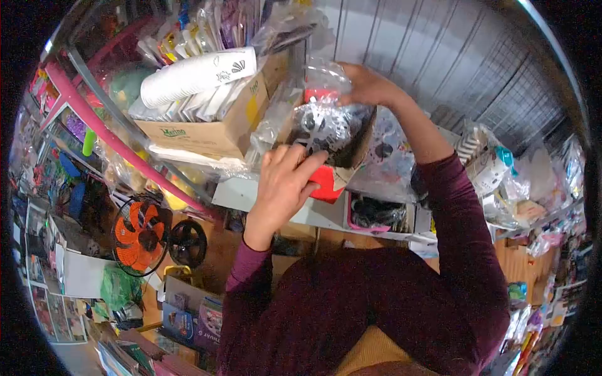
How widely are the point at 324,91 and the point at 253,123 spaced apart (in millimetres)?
159

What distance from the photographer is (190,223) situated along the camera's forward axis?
1387 millimetres

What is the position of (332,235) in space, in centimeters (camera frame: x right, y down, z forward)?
(23.2, 35.4, 150.1)

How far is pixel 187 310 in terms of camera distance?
0.66 metres

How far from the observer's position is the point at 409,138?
11.09 inches

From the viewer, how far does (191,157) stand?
0.41 metres

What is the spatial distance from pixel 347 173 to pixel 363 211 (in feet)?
1.36

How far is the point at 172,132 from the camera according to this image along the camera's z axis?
1.020 ft

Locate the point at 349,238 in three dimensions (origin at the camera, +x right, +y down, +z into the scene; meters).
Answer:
(0.350, 0.370, 1.438)

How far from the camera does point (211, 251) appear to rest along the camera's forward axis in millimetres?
1357

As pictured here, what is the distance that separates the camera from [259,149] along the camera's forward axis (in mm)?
393

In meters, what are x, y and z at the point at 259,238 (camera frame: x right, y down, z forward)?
(-0.070, 0.075, 0.295)

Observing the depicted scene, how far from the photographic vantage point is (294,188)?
26.1 cm

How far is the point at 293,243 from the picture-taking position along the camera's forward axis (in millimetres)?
1059
